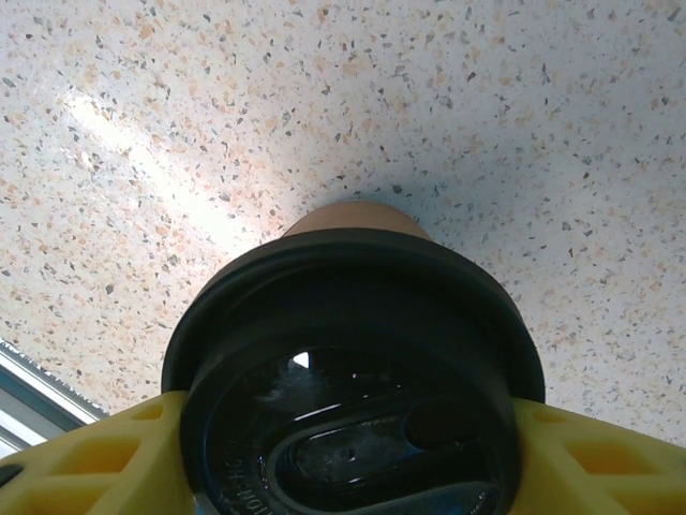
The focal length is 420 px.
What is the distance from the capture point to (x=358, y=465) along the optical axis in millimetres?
86

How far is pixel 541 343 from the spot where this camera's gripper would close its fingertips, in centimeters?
13.3

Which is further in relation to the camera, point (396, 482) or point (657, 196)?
point (657, 196)

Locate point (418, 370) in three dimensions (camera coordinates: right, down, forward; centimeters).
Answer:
(1.3, 1.9, 7.2)

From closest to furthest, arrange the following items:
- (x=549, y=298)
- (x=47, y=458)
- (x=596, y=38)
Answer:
(x=47, y=458), (x=596, y=38), (x=549, y=298)

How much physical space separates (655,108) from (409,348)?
14.9 centimetres

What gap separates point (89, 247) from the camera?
0.601 feet

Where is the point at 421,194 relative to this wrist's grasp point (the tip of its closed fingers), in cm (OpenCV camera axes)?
(3.0, -6.1, 7.5)

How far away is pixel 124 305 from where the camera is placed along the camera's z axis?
193mm

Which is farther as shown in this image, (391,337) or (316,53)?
(316,53)

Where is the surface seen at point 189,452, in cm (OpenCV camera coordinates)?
(-3.0, 3.7, 8.1)

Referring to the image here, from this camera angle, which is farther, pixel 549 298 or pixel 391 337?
pixel 549 298

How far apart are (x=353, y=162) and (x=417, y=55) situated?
4.4 centimetres

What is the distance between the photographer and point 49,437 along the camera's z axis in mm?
223

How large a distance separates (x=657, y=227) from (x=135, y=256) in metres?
0.22

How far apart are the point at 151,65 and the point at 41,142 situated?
5.7 cm

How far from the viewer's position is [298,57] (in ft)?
0.50

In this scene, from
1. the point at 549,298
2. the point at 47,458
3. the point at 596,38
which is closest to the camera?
the point at 47,458

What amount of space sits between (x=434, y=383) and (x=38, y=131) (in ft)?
0.59

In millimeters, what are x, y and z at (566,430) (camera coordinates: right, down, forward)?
(39, 29, 72)

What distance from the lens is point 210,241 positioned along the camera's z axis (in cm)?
18.0

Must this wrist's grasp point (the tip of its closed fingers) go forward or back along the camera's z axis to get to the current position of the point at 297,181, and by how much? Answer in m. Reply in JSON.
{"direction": "forward", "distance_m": 0.075}

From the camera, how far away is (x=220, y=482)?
0.276 ft

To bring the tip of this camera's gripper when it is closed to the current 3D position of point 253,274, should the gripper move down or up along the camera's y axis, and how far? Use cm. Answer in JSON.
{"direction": "up", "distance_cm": 3.2}

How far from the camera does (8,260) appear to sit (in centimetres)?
18.7

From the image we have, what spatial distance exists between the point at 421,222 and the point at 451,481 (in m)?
0.11

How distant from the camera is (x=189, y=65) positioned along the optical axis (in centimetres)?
15.4
